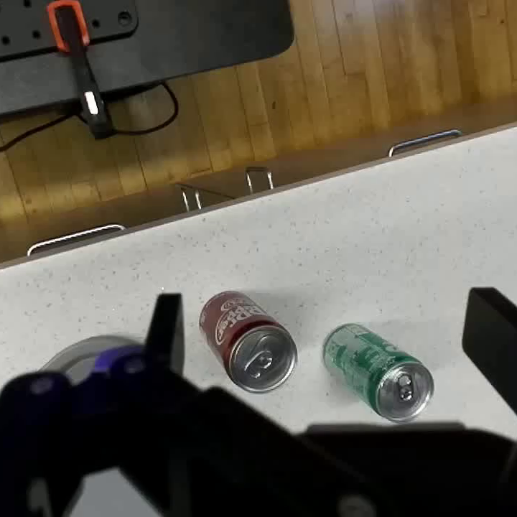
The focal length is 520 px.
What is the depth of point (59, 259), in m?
0.443
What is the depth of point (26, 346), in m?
0.447
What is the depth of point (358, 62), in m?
1.399
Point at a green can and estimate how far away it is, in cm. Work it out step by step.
Position in the image: (379, 370)
Opposite edges: (333, 331), (423, 408)
Span in pixels = √((423 - 333)² + (408 - 331)²) = 118 px
True span ≈ 10.7 cm
Depth = focal length · true span / span in pixels = 520 · 10.7 / 118 = 47.2 cm
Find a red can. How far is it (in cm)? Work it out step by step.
Position in the image: (251, 343)
Opposite edges: (219, 359), (275, 321)
Span in pixels = √((275 - 219)² + (359 - 321)²) = 68 px
True span ≈ 5.2 cm
Depth = focal length · true span / span in pixels = 520 · 5.2 / 68 = 39.8 cm
